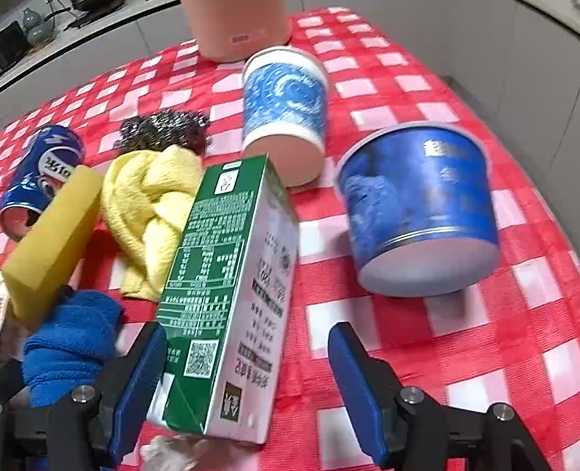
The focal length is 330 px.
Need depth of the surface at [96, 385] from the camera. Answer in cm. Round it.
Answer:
Approx. 7 cm.
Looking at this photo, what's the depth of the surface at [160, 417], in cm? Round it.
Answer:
Approx. 10 cm.
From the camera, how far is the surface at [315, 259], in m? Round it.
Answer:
Approx. 0.19 m.
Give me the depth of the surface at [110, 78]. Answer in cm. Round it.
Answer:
Approx. 44 cm.
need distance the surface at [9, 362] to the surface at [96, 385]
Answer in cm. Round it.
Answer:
Approx. 12 cm.
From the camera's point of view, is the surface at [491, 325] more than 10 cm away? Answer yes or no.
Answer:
Yes.
